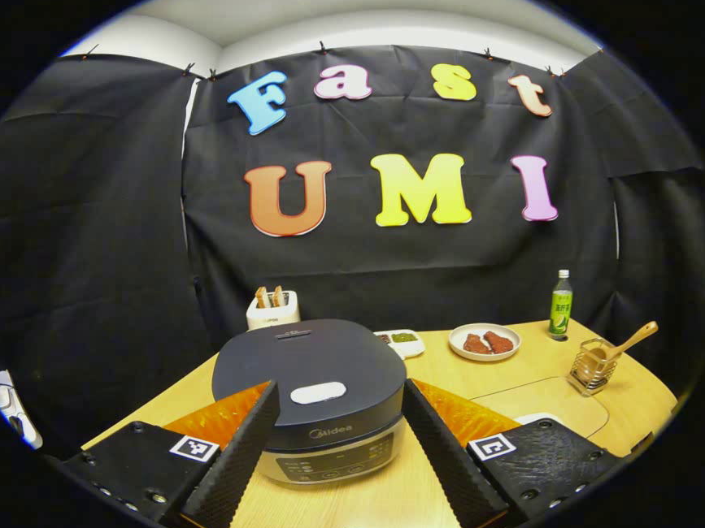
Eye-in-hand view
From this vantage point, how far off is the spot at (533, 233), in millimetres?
818 millimetres.
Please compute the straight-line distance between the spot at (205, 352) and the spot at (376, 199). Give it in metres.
0.961 metres.
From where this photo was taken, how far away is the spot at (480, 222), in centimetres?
86.7 centimetres.
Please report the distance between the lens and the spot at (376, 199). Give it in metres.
0.895 metres.
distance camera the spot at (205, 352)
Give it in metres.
0.882 metres.
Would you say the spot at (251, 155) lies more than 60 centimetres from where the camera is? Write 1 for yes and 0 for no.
1
